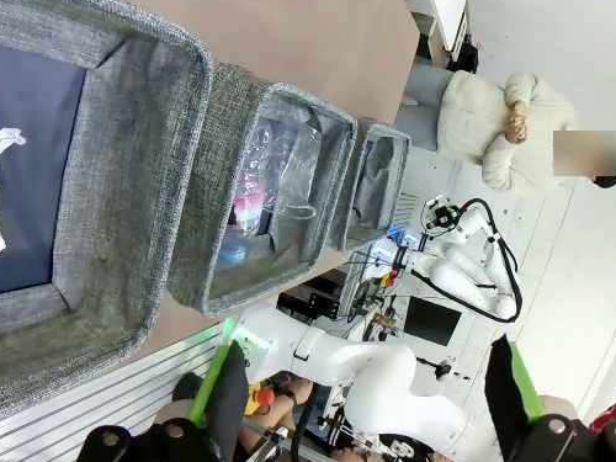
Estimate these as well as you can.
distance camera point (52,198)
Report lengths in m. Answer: 0.283 metres.
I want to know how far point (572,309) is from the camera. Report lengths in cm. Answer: 324.6 centimetres.
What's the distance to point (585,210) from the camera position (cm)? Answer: 318.5 centimetres.
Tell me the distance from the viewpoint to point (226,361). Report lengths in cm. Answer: 12.7 centimetres.
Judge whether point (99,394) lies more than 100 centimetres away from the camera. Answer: Nope.
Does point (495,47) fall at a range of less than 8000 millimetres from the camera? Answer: Yep.
